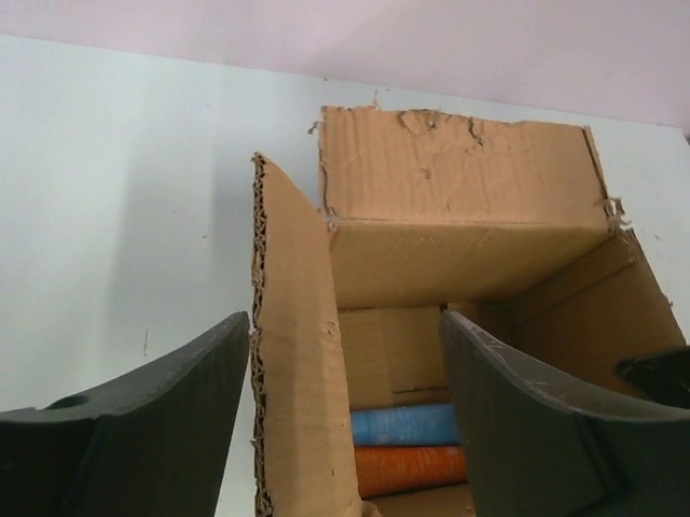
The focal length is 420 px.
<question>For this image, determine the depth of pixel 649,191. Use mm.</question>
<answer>659</answer>
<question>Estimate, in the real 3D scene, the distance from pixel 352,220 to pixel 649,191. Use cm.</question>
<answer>61.1</answer>
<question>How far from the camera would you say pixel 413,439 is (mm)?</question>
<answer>373</answer>
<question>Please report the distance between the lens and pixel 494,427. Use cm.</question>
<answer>9.1</answer>
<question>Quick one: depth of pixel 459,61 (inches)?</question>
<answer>23.4</answer>
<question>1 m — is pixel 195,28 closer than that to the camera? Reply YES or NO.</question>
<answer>YES</answer>
